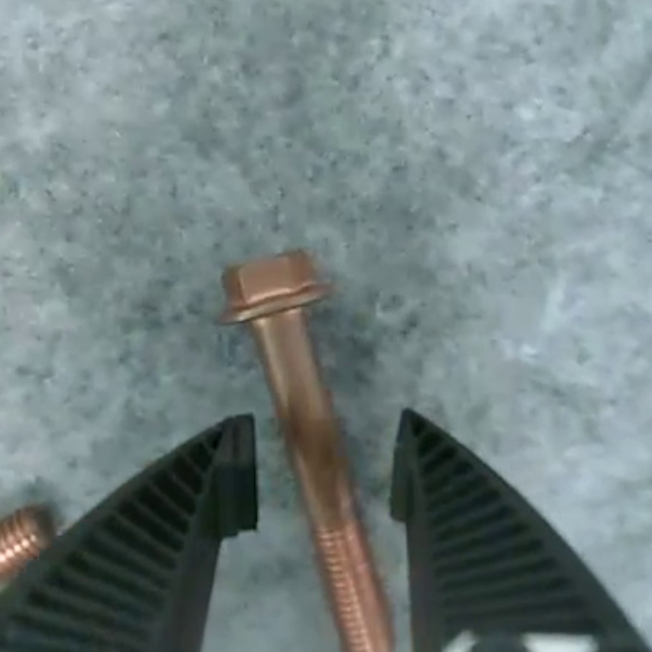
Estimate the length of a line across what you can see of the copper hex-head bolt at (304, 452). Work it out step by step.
True size: about 6.9 cm
Edges: (267, 258), (339, 636)
Size in the image = sqrt((339 - 267)^2 + (636 - 258)^2) = 385 px
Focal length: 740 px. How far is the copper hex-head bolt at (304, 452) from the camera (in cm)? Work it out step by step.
Depth = focal length * true size / size in the image = 740 * 6.9 / 385 = 13.3 cm
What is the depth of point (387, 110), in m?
0.141
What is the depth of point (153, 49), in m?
0.140
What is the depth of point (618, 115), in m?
0.143
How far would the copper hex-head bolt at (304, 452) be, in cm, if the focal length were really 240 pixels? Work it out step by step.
Depth = focal length * true size / size in the image = 240 * 6.9 / 385 = 4.3 cm
